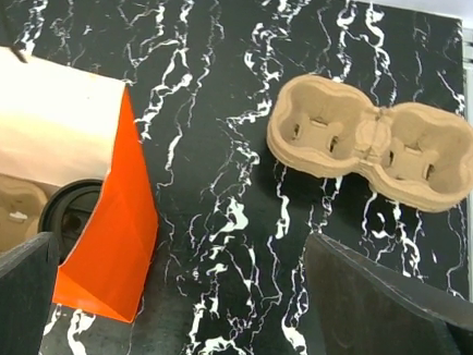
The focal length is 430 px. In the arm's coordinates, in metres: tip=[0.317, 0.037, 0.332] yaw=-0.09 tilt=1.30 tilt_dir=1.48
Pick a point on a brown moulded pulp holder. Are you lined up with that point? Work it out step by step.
Brown moulded pulp holder: at (416, 152)
Spot straight below the gripper: (185, 334)
Gap right in the image ≈ 0.263 m
Gap up in the image ≈ 0.188 m
Image right, in the arm's axes = (cos(yaw), sin(yaw)) = (cos(-0.09), sin(-0.09)) = (0.996, -0.090)
Image up, in the arm's axes = (-sin(yaw), cos(yaw)) = (0.090, 0.996)
Move = gap right * image right + gap up * image up = 0.263 * (0.996, -0.090) + 0.188 * (0.090, 0.996) = (0.279, 0.164) m
Target = tip + move = (0.317, 0.037) + (0.279, 0.164) = (0.596, 0.201) m
Length of the move = sqrt(0.279^2 + 0.164^2) = 0.324 m
Lined up (within 0.02 m)? 0.324 >= 0.02, so no
